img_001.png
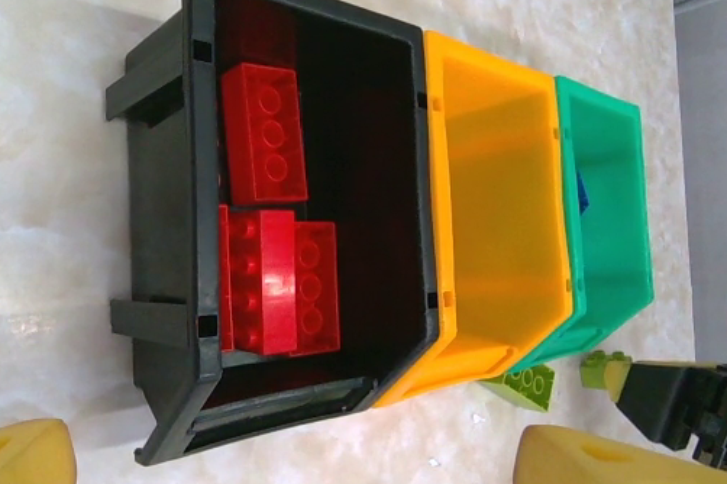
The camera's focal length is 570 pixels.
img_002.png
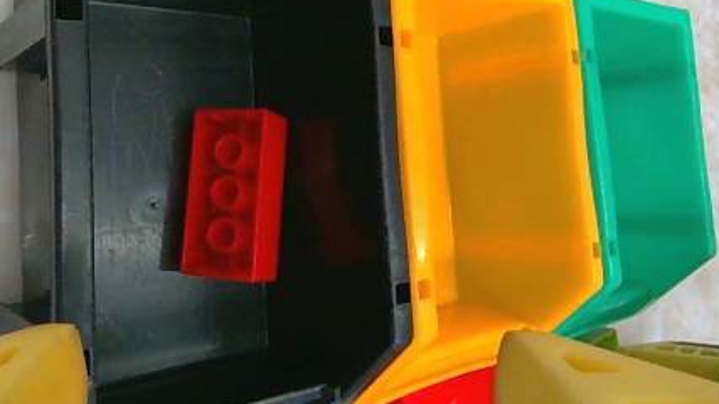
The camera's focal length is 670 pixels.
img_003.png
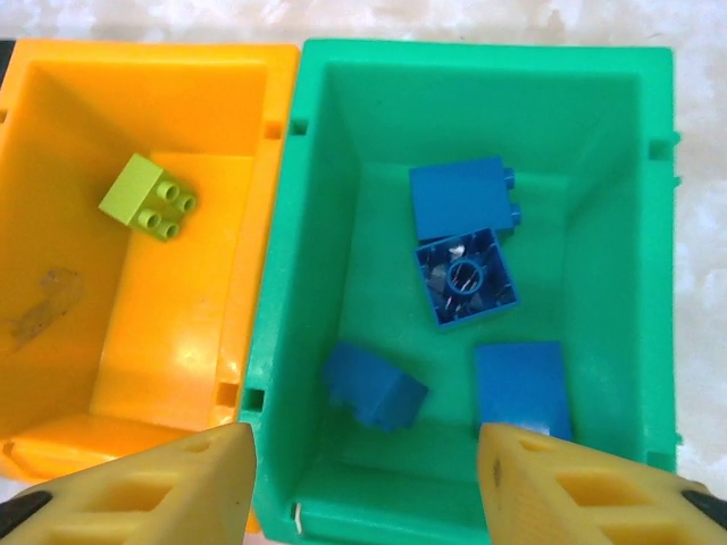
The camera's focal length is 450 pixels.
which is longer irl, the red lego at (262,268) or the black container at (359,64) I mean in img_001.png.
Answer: The black container
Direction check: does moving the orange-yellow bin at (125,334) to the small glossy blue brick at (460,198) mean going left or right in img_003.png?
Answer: Right
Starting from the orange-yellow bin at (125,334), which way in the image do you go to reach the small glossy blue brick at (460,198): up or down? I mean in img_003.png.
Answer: Up
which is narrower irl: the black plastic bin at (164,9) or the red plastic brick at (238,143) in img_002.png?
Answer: The red plastic brick
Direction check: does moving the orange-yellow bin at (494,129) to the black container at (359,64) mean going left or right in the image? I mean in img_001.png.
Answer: Left
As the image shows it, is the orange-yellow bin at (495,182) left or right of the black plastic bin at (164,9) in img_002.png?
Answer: Right
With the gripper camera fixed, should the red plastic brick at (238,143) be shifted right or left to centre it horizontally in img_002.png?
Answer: Right
